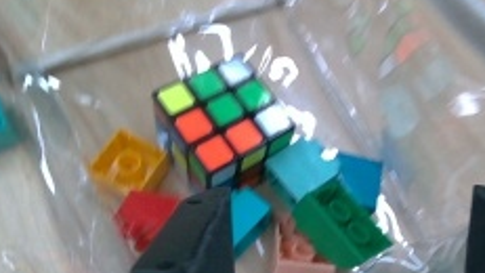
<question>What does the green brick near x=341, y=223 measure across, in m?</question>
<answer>The physical width of the green brick near x=341, y=223 comes out to 0.045 m.</answer>
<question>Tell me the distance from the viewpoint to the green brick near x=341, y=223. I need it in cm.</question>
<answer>The camera is separated from the green brick near x=341, y=223 by 24.5 cm.</answer>
